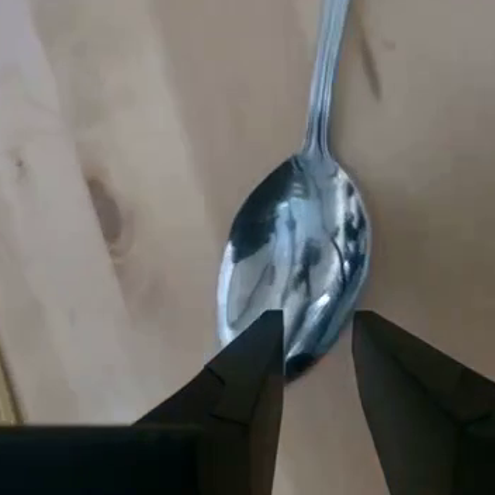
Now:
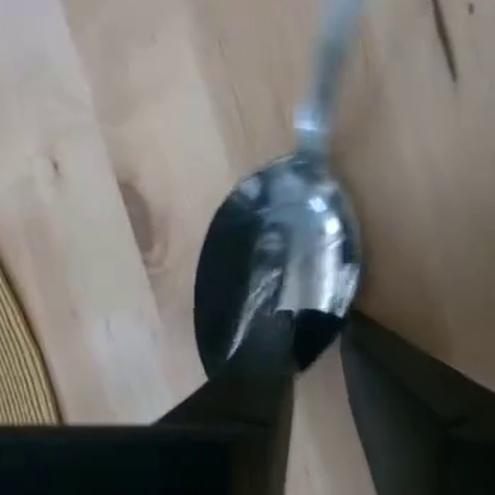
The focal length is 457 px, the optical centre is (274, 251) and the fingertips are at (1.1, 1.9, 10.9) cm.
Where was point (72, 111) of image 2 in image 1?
[40, 117]
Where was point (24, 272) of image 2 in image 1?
out of view
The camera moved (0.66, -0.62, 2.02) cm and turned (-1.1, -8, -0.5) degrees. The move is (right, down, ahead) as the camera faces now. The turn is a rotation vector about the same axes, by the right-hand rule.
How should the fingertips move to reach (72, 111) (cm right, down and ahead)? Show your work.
In image 1: (40, 117)
Lens distortion: small
With the camera's turn undone = (40, 117) rotated by (1.1, 8, 0.5) degrees = (116, 114)
Shift in x = 116 - 72 = 44 px
Pixels from centre = 116 - 274 = -158 px
Depth = (focal length * move right - pixels from centre * move ahead) / shift = (457 * 0.66 - (-158) * 2.02) / 44 = (301.62 - (-319.16)) / 44 = 620.78 / 44 = 14.1 cm
Right of the camera = (x - centre x) * depth / focal length = (72 - 274) * 14.1 / 457 = -6.2 cm
Down from the camera = (y - centre y) * depth / focal length = (111 - 251) * 14.1 / 457 = -4.3 cm
From the fingertips = (right, down, depth) - fingertips = (-6.2, -4.3, 14.1) - (1.1, 1.9, 10.9) = (-7.3, -6.2, 3.2) cm
Is that point where the fingertips would close? no
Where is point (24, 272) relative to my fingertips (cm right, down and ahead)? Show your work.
In image 1: out of view, so can't triangulate
Depth by eye: about 17.9 cm
Right of the camera = (x - centre x) * depth / focal length = (24 - 274) * 17.9 / 457 = -9.8 cm
Down from the camera = (y - centre y) * depth / focal length = (272 - 251) * 17.9 / 457 = 0.8 cm
From the fingertips = (right, down, depth) - fingertips = (-9.8, 0.8, 17.9) - (1.1, 1.9, 10.9) = (-10.9, -1.1, 7.0) cm
Is that point where the fingertips would close? no
